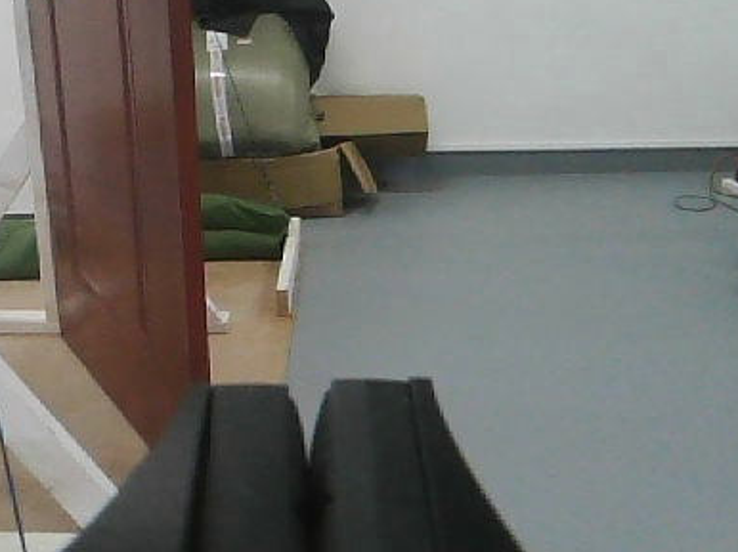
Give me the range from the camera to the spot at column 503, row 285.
280 centimetres.
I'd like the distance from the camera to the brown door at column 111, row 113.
179 centimetres.
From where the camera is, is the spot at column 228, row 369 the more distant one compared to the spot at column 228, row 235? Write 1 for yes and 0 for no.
0
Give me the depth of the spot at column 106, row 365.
212 centimetres.
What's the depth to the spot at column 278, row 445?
10 centimetres.
